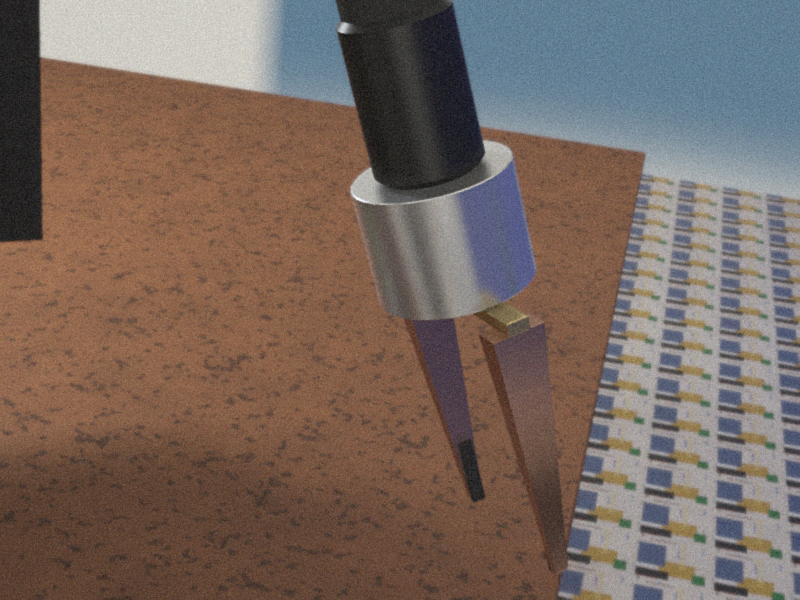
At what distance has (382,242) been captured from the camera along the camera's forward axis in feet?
1.703

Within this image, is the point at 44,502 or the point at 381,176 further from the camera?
the point at 44,502

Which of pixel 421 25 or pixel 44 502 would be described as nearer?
pixel 421 25

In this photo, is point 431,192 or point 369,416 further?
point 369,416

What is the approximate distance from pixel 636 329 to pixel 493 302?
3210 mm

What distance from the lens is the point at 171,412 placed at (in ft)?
3.928

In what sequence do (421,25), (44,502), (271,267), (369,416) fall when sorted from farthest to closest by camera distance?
(271,267)
(369,416)
(44,502)
(421,25)

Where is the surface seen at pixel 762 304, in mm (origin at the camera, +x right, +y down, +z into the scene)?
(1038, 13, 3916)

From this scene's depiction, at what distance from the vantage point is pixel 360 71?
49.9 centimetres

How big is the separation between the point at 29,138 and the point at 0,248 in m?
0.394

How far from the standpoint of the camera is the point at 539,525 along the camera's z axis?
1.819ft

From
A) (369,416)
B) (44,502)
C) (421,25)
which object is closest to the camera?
(421,25)

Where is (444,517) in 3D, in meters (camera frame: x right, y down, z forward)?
(0.035, 0.173, 1.087)

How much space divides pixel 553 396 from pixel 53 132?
892 millimetres

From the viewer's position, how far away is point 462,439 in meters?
0.618

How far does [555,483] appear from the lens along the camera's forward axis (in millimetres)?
546

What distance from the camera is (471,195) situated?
50.5cm

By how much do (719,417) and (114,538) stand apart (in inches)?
96.29

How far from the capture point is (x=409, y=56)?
49.1 centimetres

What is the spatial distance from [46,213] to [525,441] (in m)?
1.163

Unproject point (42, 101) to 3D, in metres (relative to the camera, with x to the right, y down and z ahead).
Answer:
(-0.517, -0.287, 1.977)

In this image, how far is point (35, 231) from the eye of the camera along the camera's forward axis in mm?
1157

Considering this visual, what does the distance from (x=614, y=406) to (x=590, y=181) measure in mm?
1458
